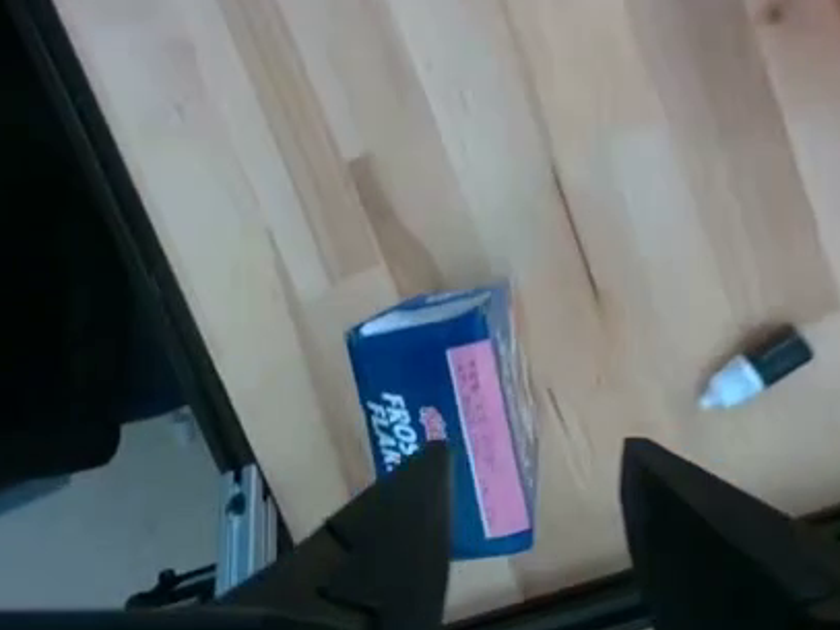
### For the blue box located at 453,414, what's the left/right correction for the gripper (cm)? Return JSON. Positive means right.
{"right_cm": -2}

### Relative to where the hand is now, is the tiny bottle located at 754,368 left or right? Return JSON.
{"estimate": "right"}

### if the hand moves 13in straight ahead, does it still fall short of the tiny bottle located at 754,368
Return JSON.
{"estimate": false}

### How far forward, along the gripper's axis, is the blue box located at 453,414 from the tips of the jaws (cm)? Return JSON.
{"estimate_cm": 7}

